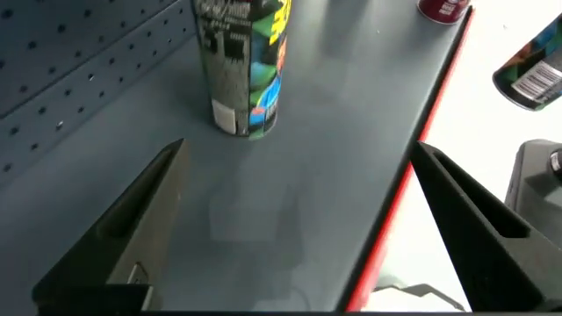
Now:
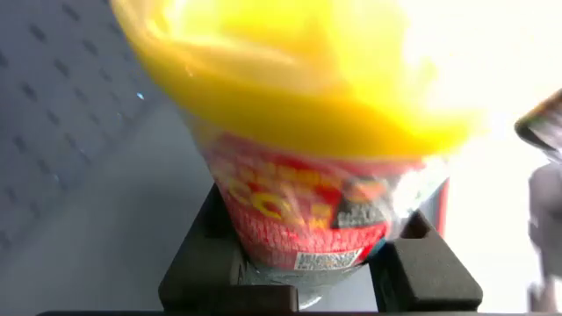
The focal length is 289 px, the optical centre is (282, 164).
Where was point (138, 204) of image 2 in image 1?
[178, 106]
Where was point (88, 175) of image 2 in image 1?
[143, 82]
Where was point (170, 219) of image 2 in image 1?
[201, 119]
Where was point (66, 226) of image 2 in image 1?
[125, 113]
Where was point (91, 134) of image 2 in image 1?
[149, 50]
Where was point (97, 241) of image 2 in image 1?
[146, 126]
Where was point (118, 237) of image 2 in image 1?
[162, 125]
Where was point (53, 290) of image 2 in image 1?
[115, 150]
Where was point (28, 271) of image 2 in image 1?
[99, 137]
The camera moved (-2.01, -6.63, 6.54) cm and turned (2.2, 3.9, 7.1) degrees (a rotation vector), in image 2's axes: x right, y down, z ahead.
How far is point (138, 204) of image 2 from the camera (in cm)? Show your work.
Match in image 1: (178, 106)
Lens distortion: small
Corrected for the turn = (178, 106) rotated by (-2.2, -3.9, -7.1) degrees = (150, 131)
Parallax in y = 131 - 204 = -73 px
Pixels from centre = 131 - 164 = -33 px
Depth = (focal length · move down - pixels from centre · move ahead) / parallax = (289 · (-6.63) - (-33) · 6.54) / (-73) = (-1916.07 - (-215.82)) / (-73) = -1700.25 / (-73) = 23.3 cm
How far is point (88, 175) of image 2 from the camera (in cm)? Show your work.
Match in image 1: (143, 82)
Lens distortion: small
Corrected for the turn = (143, 82) rotated by (-2.2, -3.9, -7.1) degrees = (111, 110)
Parallax in y = 110 - 175 = -65 px
Pixels from centre = 110 - 164 = -54 px
Depth = (focal length · move down - pixels from centre · move ahead) / parallax = (289 · (-6.63) - (-54) · 6.54) / (-65) = (-1916.07 - (-353.16)) / (-65) = -1562.91 / (-65) = 24.0 cm
